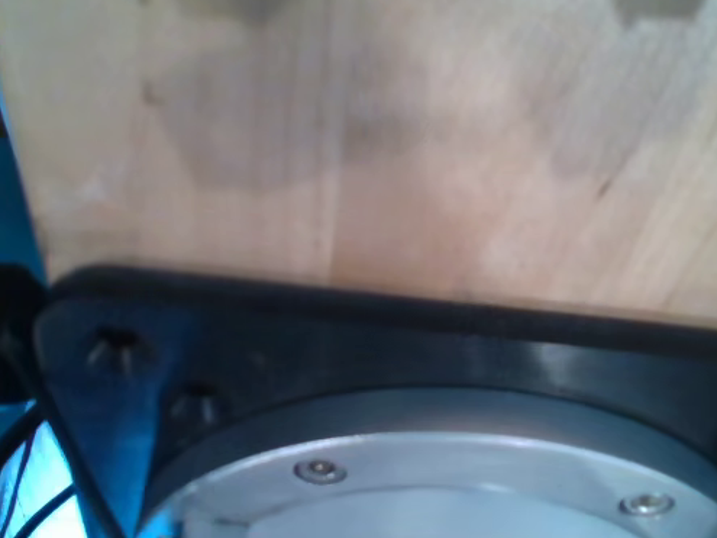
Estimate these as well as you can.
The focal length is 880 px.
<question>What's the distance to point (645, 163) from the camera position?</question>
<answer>11.1 centimeters</answer>
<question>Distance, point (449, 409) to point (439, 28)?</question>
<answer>5.9 centimeters</answer>
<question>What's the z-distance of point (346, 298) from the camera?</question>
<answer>13.1 centimeters</answer>
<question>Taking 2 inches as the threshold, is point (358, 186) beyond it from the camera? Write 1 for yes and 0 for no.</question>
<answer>1</answer>
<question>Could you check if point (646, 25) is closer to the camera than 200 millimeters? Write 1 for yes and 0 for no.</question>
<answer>1</answer>
